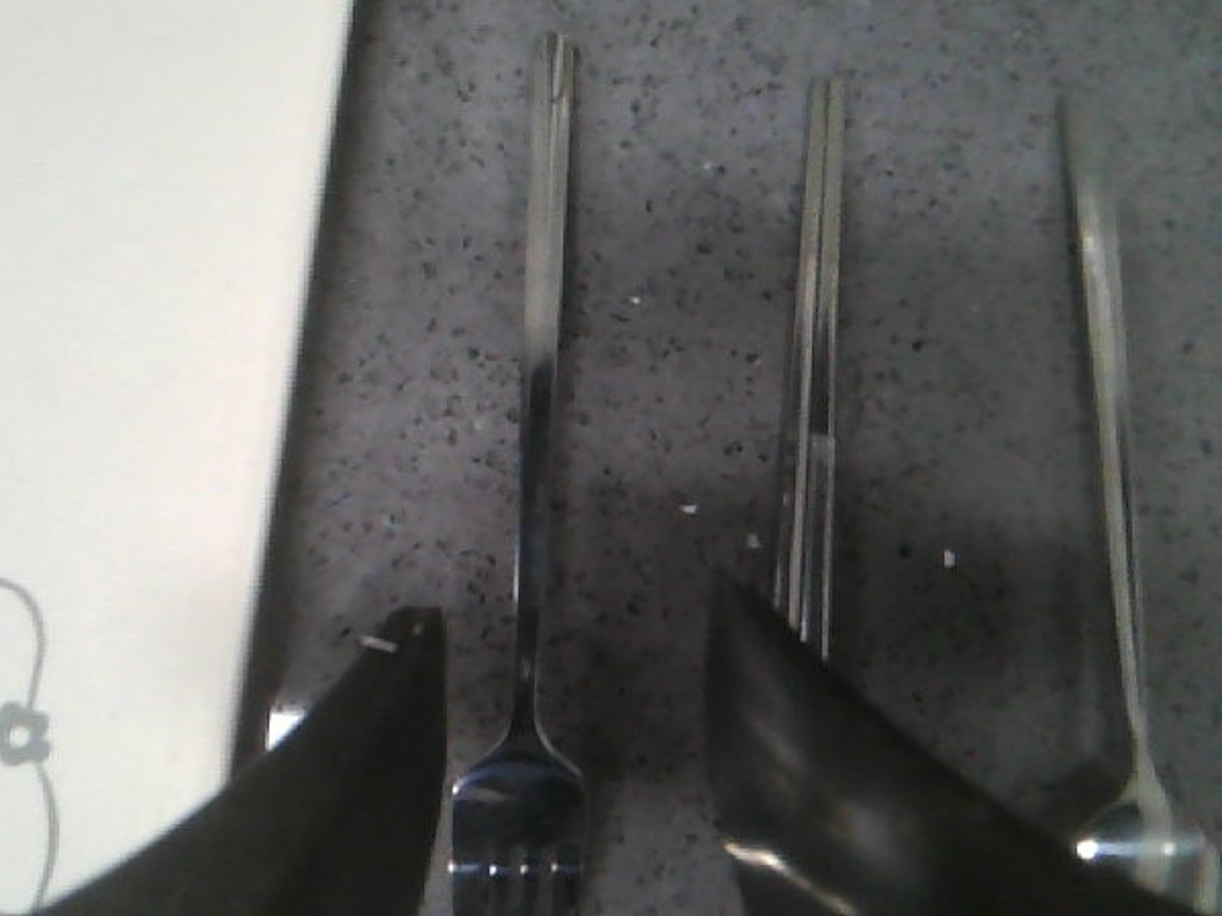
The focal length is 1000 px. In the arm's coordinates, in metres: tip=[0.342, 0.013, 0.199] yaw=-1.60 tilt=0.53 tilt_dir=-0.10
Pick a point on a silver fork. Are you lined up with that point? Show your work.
Silver fork: pixel (521, 798)
Going straight down, the gripper lands at: (569, 635)
Offset right in the image ≈ -0.009 m
Offset up in the image ≈ -0.027 m
Image right, in the arm's axes = (cos(yaw), sin(yaw)) = (cos(-1.60), sin(-1.60)) = (-0.029, -1.000)
Image up, in the arm's axes = (-sin(yaw), cos(yaw)) = (1.000, -0.029)
Move = offset right * image right + offset up * image up = -0.009 * (-0.029, -1.000) + (-0.027) * (1.000, -0.029) = (-0.027, 0.010) m
New position = tip + move = (0.342, 0.013) + (-0.027, 0.010) = (0.315, 0.023) m
Length of the move = sqrt((-0.027)^2 + 0.010^2) = 0.029 m
Lined up (within 0.02 m)? 0.029 >= 0.02, so no
